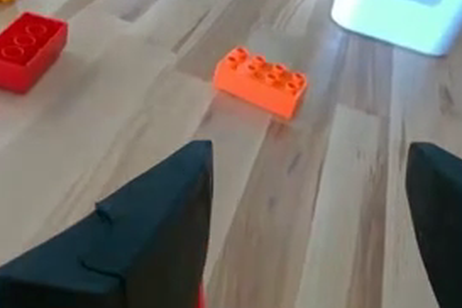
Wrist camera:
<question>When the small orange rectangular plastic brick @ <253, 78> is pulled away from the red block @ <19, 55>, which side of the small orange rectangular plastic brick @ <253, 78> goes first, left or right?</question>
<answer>right</answer>
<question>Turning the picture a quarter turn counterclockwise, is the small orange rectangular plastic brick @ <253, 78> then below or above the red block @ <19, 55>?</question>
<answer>above</answer>
